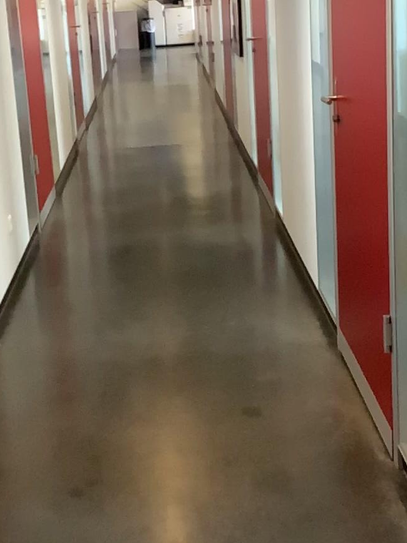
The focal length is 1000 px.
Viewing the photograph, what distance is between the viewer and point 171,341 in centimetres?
438

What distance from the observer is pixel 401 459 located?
317 cm

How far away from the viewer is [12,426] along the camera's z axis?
3.62m

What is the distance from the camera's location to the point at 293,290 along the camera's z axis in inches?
195

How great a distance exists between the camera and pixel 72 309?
16.0 ft

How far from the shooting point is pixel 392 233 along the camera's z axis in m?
3.08

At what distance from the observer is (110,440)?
3487 millimetres

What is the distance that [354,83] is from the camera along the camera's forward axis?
10.9 feet

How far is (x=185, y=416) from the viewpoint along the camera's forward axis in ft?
12.0
